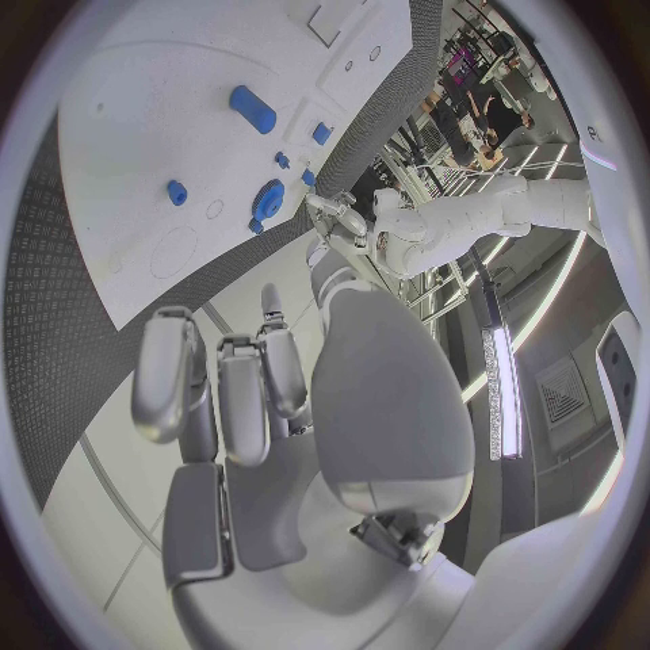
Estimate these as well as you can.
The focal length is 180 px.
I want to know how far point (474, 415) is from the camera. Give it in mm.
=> It's roughly 1614mm from the lens.
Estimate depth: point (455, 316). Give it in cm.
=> 261.7cm from the camera.
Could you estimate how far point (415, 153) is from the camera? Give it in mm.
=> Its depth is about 602mm.
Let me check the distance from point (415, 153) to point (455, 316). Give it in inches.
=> About 110.8in apart.
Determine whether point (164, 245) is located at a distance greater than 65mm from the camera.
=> yep
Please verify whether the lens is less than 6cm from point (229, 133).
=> nope
